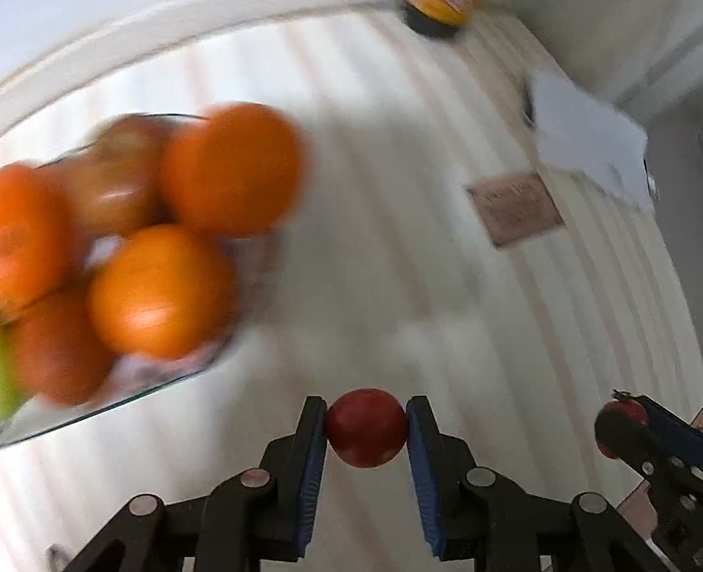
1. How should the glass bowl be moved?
Keep it level and lift gently.
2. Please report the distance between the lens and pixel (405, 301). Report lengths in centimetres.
22.3
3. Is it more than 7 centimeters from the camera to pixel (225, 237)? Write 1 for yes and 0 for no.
1
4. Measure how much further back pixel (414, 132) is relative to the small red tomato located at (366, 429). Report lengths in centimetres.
14.7
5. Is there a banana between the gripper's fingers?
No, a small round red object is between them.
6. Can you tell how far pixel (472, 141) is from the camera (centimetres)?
26.0
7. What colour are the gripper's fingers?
The gripper's fingers are black with blue inner pads.
